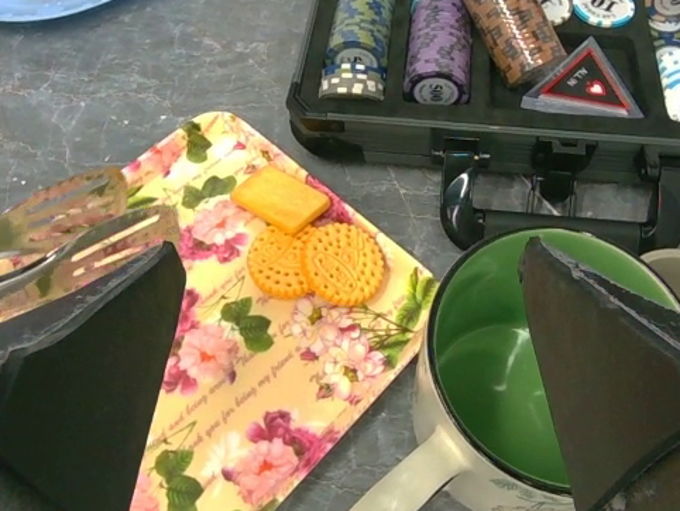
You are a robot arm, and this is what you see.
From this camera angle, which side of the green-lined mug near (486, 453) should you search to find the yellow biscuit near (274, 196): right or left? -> Left.
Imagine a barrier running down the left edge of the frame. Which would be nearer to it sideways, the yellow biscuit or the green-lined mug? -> The yellow biscuit.
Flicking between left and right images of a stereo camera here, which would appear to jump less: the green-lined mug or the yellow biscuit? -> The yellow biscuit.
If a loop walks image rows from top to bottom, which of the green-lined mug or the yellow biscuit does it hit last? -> The green-lined mug.
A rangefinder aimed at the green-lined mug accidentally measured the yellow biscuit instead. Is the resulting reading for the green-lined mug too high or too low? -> Too high.
